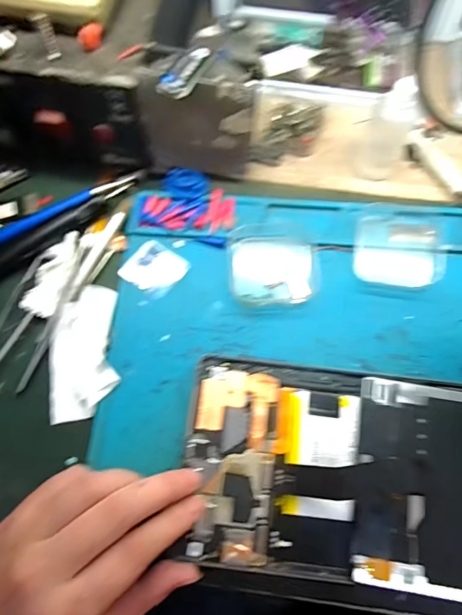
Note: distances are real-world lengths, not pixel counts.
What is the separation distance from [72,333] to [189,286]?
0.296 ft

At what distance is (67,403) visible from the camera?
0.902 feet

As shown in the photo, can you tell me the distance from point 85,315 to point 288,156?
0.220 meters

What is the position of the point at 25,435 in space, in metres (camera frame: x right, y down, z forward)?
(-0.139, 0.087, 0.273)

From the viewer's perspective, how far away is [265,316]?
11.83 inches

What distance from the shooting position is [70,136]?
32.2 centimetres

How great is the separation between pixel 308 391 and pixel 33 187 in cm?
27.6

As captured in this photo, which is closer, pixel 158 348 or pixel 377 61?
pixel 158 348

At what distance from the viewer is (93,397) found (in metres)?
0.273

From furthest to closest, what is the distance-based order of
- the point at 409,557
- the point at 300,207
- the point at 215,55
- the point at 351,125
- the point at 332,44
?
the point at 332,44
the point at 351,125
the point at 300,207
the point at 215,55
the point at 409,557

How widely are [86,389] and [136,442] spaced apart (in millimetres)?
50

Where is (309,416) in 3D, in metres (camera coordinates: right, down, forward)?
(0.052, 0.073, 0.265)

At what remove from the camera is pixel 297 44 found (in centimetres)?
42.3

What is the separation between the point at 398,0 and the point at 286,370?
15.34 inches

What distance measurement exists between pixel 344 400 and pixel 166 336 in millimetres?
132

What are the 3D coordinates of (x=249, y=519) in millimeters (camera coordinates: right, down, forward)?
(11, 129, 239)

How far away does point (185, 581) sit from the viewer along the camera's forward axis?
0.715ft

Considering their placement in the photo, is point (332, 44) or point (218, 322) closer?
point (218, 322)

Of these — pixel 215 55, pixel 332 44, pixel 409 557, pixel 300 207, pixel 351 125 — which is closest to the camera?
pixel 409 557

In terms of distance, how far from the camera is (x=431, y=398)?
0.264 meters

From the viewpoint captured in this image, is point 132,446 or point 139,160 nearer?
point 132,446

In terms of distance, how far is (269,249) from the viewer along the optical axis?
12.57 inches

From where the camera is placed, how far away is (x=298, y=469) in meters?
0.251
